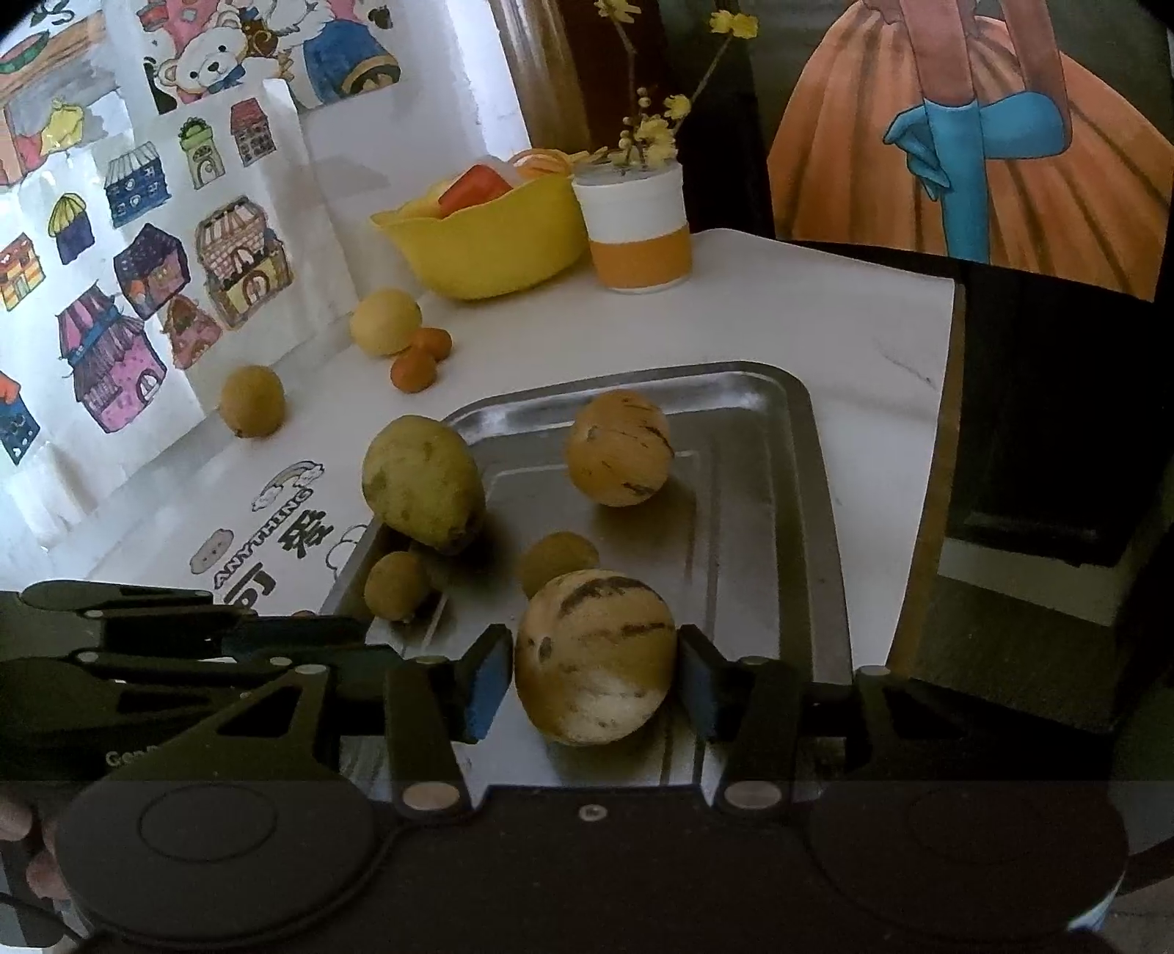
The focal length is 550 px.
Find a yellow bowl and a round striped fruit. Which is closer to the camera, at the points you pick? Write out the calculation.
Yellow bowl: pixel (511, 243), depth ≈ 39.5 cm
Round striped fruit: pixel (596, 634), depth ≈ 12.2 cm
Comparison: 12.2 < 39.5
Closer: round striped fruit
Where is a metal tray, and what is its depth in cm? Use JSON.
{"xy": [735, 541], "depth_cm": 20.0}
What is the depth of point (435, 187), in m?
0.495
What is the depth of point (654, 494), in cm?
23.2
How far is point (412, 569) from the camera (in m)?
0.211
